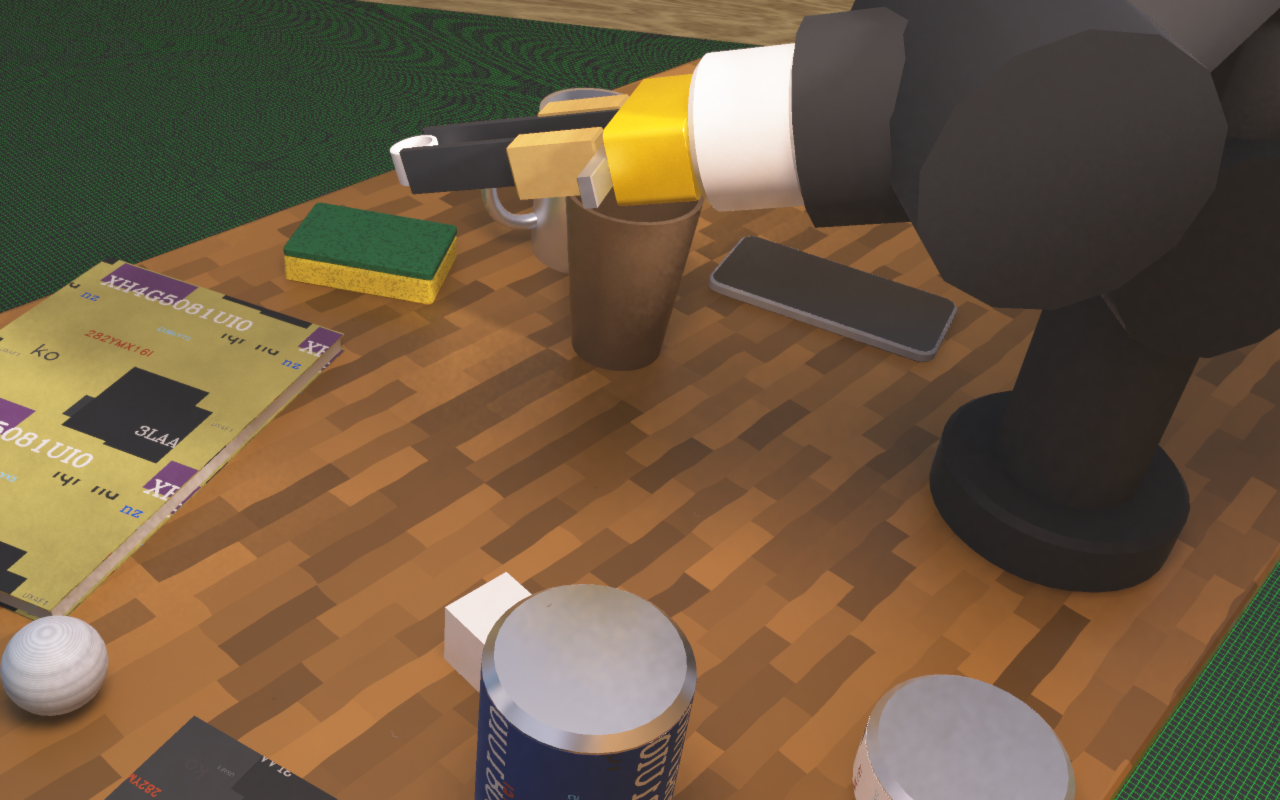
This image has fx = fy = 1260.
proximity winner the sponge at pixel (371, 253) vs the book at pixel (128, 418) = book
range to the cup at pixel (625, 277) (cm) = 69.6
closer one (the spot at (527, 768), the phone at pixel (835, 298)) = spot at (527, 768)
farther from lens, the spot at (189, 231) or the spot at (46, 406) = spot at (189, 231)
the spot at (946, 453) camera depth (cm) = 66.5
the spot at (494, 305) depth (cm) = 78.5
